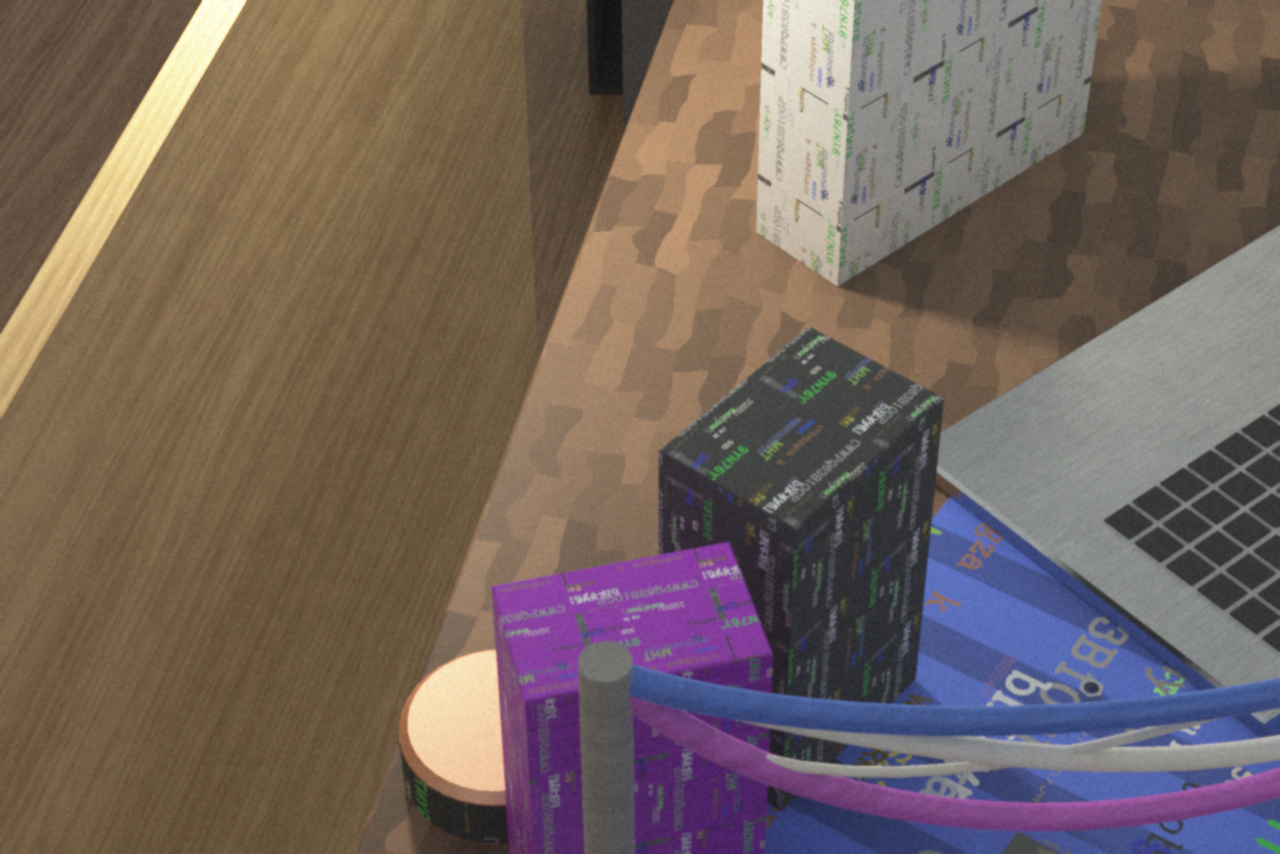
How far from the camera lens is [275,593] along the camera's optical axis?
4.710 ft

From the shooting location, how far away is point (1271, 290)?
1.318 m

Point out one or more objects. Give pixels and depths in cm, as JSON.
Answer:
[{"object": "nut", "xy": [1092, 686], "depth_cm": 113.9}]

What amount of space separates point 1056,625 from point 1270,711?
0.342ft

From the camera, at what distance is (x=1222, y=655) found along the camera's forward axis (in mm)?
1139

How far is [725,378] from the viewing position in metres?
1.293

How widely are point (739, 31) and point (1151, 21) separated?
0.241m

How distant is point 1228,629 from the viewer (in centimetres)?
115.0

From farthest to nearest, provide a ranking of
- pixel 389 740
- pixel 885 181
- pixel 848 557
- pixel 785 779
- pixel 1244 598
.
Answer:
pixel 389 740 > pixel 885 181 > pixel 1244 598 > pixel 848 557 > pixel 785 779

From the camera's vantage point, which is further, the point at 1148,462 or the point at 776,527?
the point at 1148,462

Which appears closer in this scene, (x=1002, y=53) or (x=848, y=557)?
(x=848, y=557)

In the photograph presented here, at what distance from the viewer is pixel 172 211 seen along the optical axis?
1189 mm

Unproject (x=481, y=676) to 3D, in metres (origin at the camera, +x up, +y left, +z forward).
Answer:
(-0.106, 0.068, 1.105)

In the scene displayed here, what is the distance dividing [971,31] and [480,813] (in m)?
0.489

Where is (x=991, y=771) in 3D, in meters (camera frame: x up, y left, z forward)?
(-0.147, -0.150, 1.108)

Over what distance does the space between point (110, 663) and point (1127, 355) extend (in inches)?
20.23

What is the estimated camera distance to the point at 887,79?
50.21 inches

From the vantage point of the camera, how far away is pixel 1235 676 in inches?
44.48
